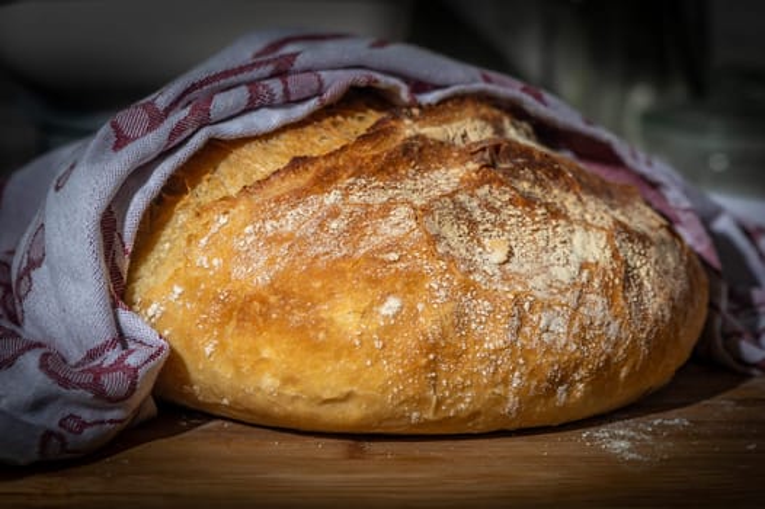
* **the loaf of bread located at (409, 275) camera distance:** 0.640 meters.
